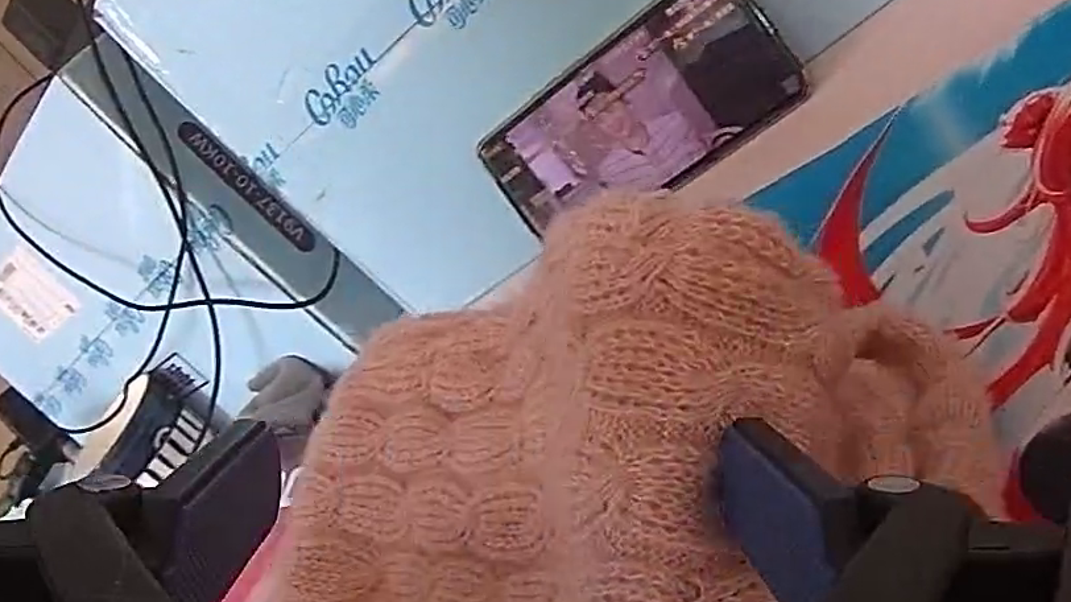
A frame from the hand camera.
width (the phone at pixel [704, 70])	7.6 cm
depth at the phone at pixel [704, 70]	44.6 cm
